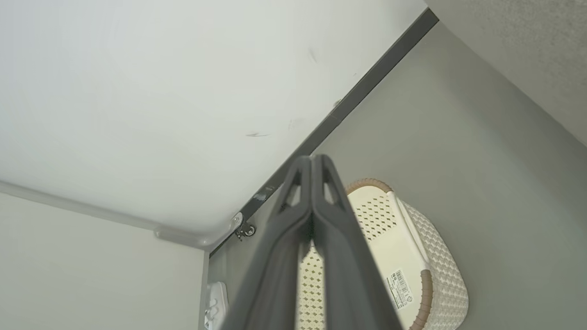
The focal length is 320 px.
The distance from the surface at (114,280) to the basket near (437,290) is 78 cm.
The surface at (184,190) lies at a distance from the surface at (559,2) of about 90 cm.
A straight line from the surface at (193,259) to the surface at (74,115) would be 54 cm long.
